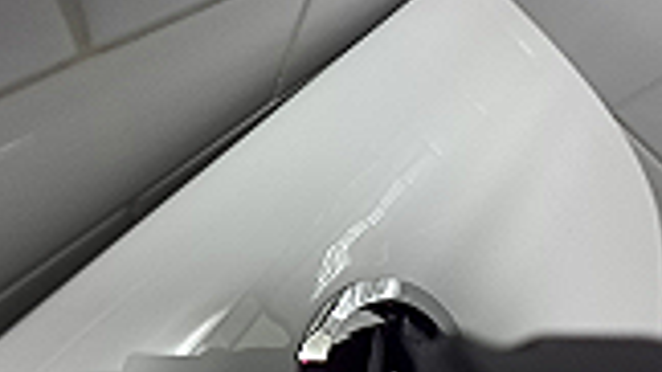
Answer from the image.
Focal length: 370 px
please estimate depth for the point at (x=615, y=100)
about 27.2 centimetres
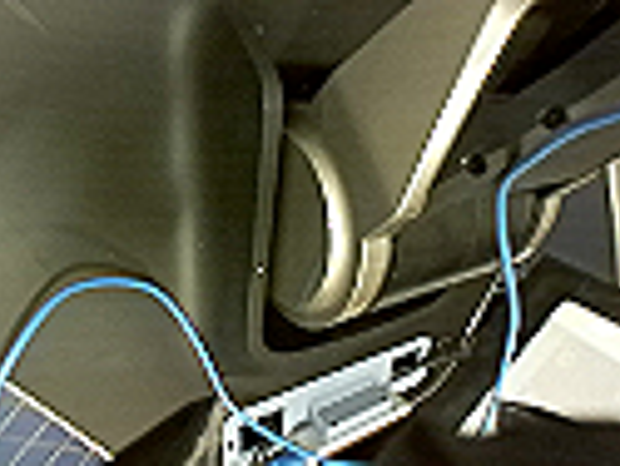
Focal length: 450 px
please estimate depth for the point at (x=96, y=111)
about 20.4 centimetres
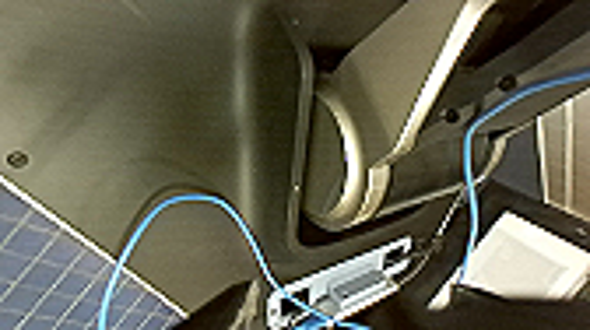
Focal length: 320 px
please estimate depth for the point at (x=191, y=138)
about 23.0 centimetres
